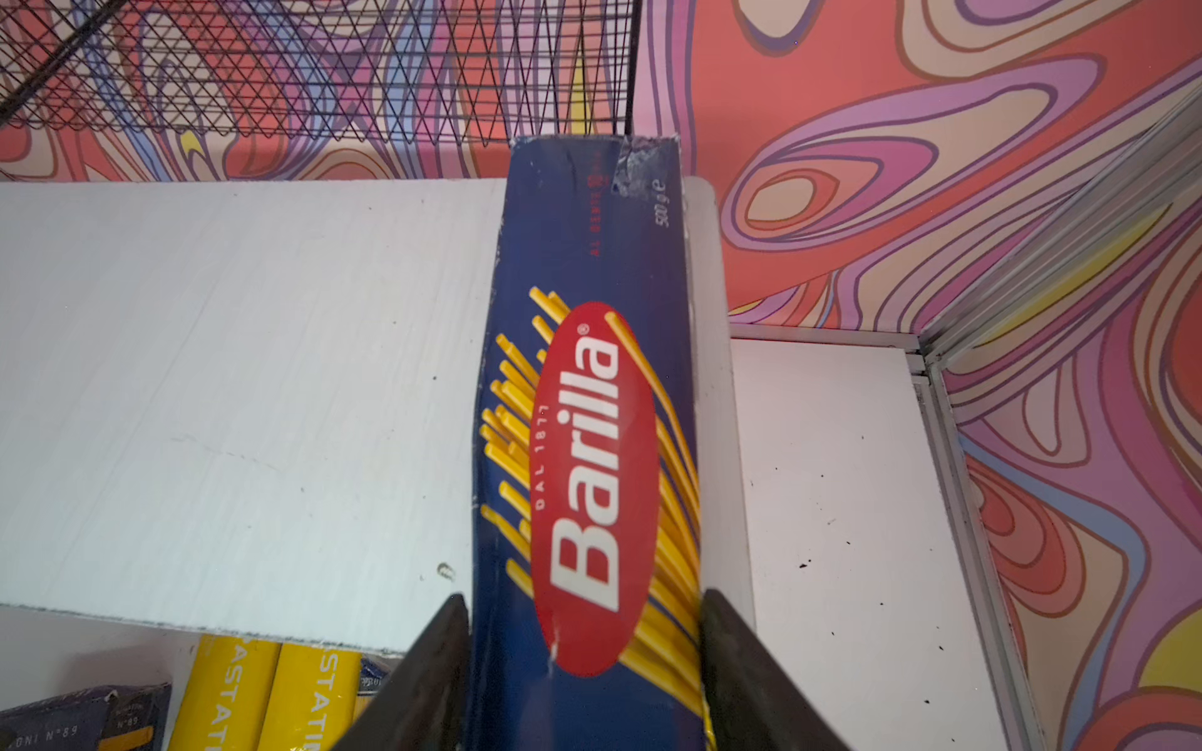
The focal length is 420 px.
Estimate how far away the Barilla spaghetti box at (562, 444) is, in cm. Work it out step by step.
Physical span ≈ 5.3 cm
Endpoints: (475, 444), (694, 444)
Span in pixels = 694 - 475 = 219 px
Distance = focal length · physical span / span in pixels = 420 · 5.3 / 219 = 10.2 cm
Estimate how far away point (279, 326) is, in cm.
18.9
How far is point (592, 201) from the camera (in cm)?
14.9
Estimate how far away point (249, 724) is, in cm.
40.5
